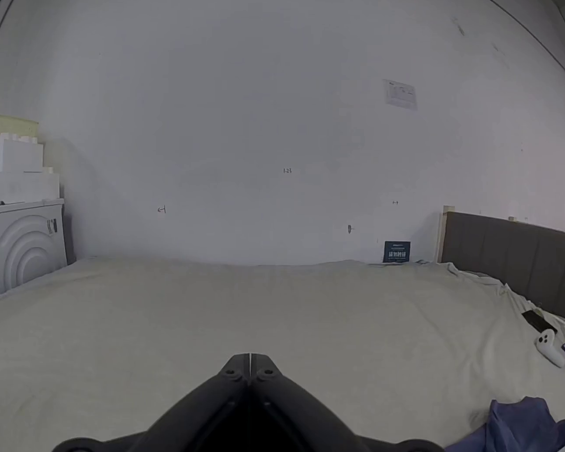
- Taking depth into account, what's the distance between the surface at (351, 425) and the surface at (458, 234)? No need to be exact. Answer in a sentence.
- The surface at (351, 425) and the surface at (458, 234) are 48 in apart.
- Report the point-to-point distance between the surface at (197, 45) and the surface at (216, 217). No need to be exact. Answer in a sentence.
- The straight-line distance between the surface at (197, 45) and the surface at (216, 217) is 39 in.
- Quick one: depth of the surface at (364, 161)? No need to be exact. Answer in a sentence.
- The picture puts the surface at (364, 161) at a depth of 50 in.
- Range to the surface at (216, 217)? No need to be exact. Answer in a sentence.
- The estimated depth of the surface at (216, 217) from the camera is 48 in.
- Between the surface at (351, 425) and the surface at (197, 45), which is further from where the shot was taken? Answer in a sentence.
- Given the surface at (197, 45) and the surface at (351, 425), the farther one from the lens is the surface at (197, 45).
